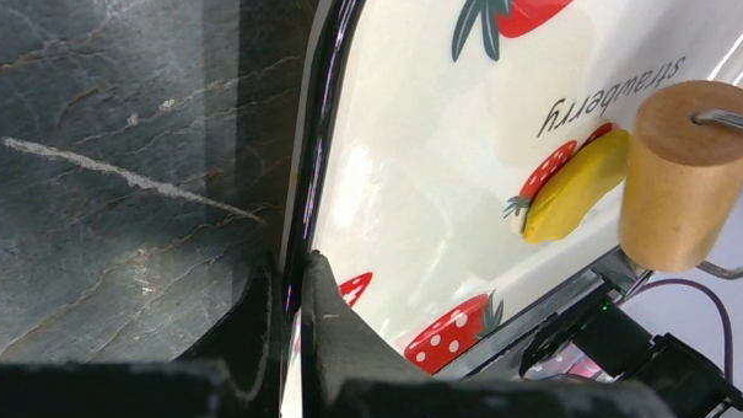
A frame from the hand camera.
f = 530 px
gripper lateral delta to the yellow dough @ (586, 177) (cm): right: 13.5
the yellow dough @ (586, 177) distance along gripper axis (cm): 8.2
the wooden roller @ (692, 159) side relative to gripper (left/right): right
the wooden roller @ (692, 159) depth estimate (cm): 19.3
